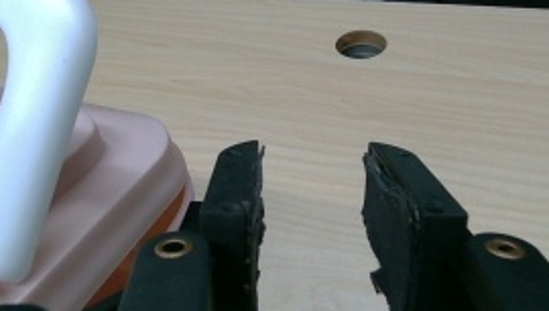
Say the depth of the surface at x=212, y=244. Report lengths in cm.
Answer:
Relative to the camera, the surface at x=212, y=244 sits at a depth of 7.5 cm.
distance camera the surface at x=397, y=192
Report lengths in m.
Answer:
Along the camera's viewing axis, the surface at x=397, y=192 is 0.085 m out.
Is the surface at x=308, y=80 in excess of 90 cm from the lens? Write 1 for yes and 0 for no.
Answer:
0
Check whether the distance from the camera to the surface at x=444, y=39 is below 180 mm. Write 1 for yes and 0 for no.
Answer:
0
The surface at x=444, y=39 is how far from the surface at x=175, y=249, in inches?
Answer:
In the real scene, the surface at x=175, y=249 and the surface at x=444, y=39 are separated by 16.1 in, point to point.
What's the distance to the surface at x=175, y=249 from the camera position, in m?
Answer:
The distance from the camera to the surface at x=175, y=249 is 0.073 m.
